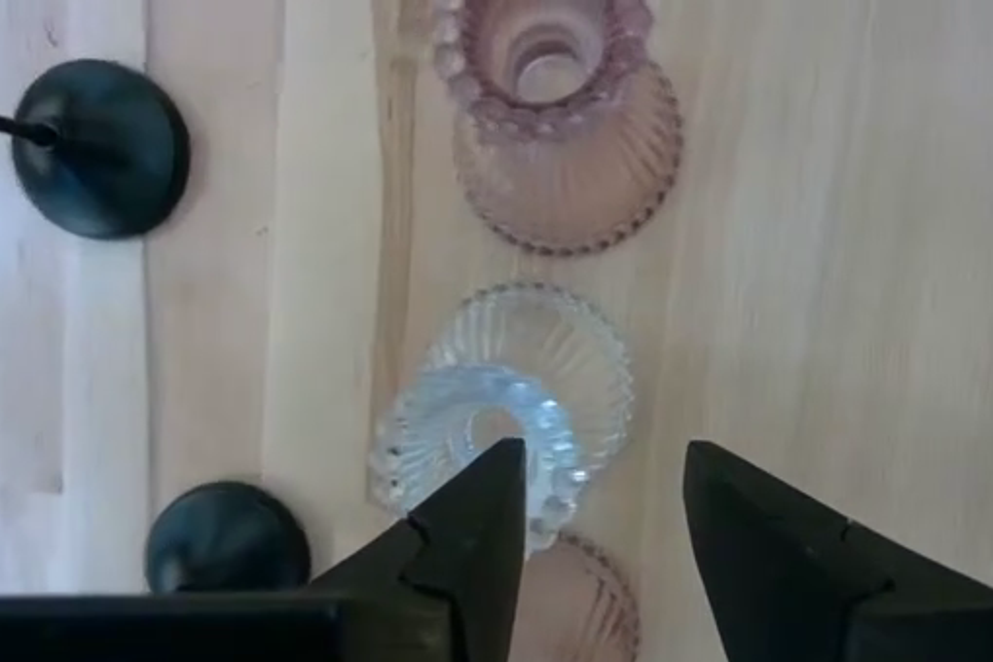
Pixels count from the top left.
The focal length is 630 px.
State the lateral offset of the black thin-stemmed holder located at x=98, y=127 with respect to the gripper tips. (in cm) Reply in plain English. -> 18.0cm to the left to line up with the black thin-stemmed holder located at x=98, y=127.
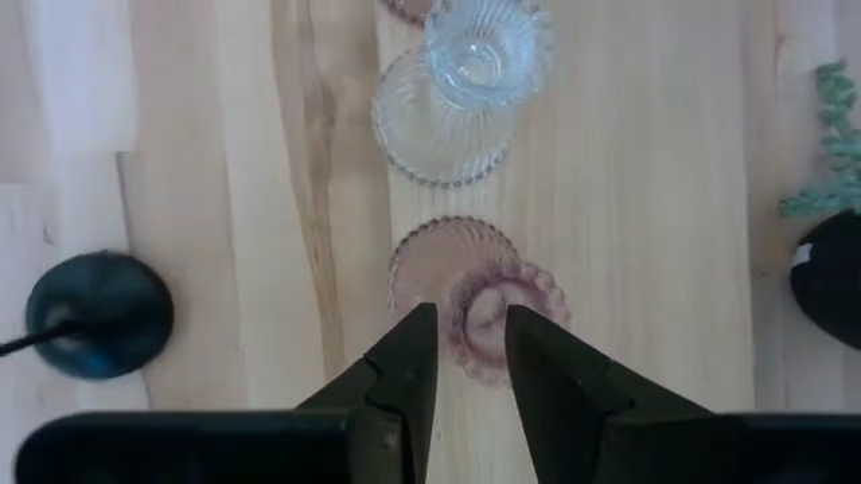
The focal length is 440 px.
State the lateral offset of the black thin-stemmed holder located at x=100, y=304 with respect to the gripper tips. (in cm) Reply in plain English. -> 18.2cm to the left to line up with the black thin-stemmed holder located at x=100, y=304.
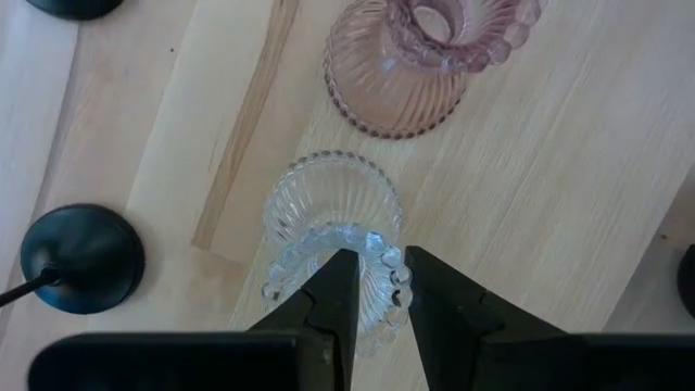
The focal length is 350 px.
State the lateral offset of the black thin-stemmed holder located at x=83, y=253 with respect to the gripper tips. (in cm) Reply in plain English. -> 16.7cm to the left to line up with the black thin-stemmed holder located at x=83, y=253.
